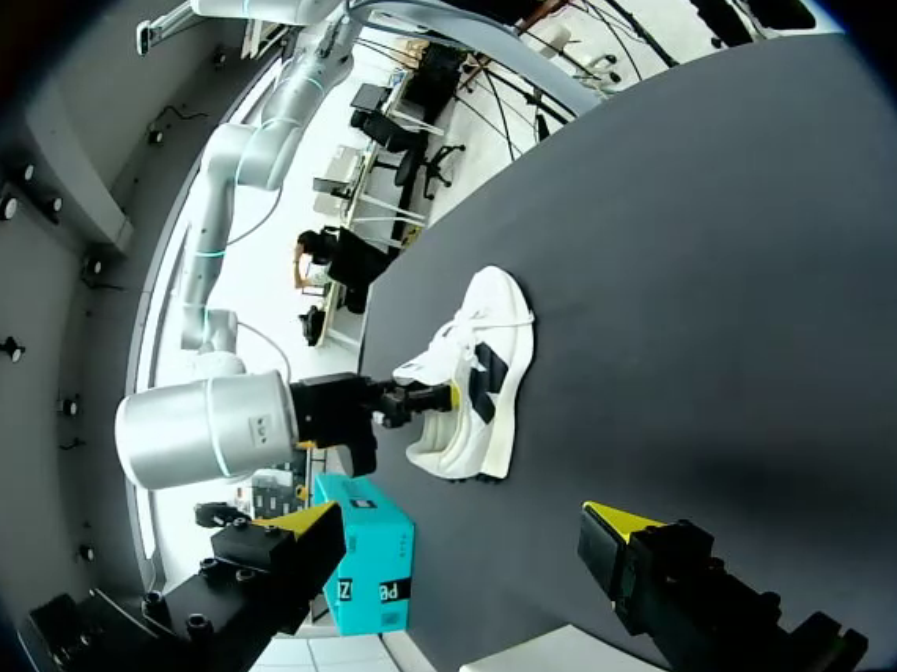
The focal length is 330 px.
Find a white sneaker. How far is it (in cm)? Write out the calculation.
Position in the image: (477, 351)
Endpoints: (439, 475), (483, 269)
Size in the image = √((483 − 439)² + (475 − 269)²) = 211 px
Actual size ≈ 27.4 cm
Depth = focal length × actual size / size in the image = 330 × 27.4 / 211 = 42.9 cm
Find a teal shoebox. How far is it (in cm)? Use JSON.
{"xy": [365, 590], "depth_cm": 55.9}
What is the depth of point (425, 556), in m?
0.58
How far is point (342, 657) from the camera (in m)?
2.24
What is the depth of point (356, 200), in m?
2.83
